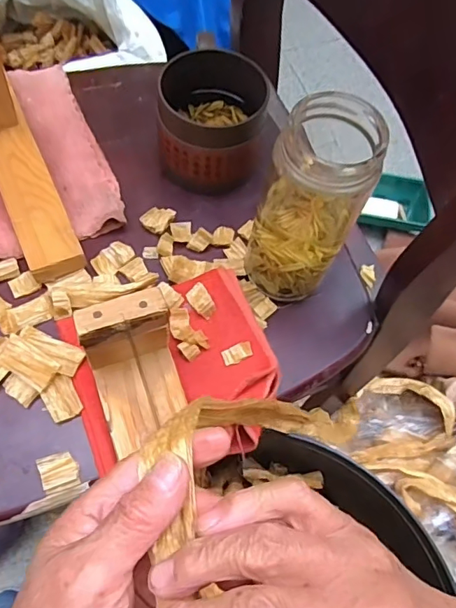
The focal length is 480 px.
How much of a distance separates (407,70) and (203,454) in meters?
0.310

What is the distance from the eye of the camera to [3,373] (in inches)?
14.01

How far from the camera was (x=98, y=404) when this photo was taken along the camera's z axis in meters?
0.346

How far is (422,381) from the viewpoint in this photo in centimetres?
72.5

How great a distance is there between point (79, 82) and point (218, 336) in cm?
32.8

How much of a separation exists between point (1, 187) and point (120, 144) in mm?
127

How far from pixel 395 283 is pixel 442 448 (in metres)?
0.417

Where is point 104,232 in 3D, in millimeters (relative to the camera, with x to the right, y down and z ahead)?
(-111, -63, 435)

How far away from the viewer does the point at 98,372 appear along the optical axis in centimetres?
34.9

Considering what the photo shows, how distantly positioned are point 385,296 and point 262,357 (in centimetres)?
11.7

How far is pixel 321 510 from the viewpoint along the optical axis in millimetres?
195

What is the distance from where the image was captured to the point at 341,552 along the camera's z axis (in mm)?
180

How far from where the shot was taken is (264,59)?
55.2 cm

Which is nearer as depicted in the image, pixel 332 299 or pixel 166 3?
pixel 332 299

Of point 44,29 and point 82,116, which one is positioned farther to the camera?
point 44,29

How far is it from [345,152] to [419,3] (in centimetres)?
80.4

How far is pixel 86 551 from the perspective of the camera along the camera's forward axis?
0.599 feet

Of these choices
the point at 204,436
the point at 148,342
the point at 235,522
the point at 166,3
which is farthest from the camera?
the point at 166,3

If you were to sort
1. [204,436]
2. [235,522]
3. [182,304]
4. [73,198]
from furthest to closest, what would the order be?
[73,198] > [182,304] > [204,436] > [235,522]

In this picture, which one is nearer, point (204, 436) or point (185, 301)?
point (204, 436)

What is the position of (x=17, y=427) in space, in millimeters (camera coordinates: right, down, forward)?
(-158, 93, 346)

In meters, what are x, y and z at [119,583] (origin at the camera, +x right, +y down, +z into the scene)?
(-0.043, 0.112, 0.182)

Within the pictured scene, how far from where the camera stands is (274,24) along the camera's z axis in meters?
0.533
